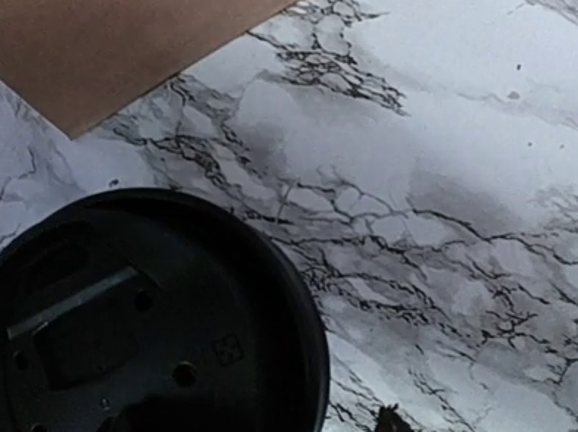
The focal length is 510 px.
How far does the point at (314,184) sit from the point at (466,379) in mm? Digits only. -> 109
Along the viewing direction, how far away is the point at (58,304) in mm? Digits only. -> 101
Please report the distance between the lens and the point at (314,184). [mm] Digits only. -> 227
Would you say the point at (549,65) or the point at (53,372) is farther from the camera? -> point at (549,65)
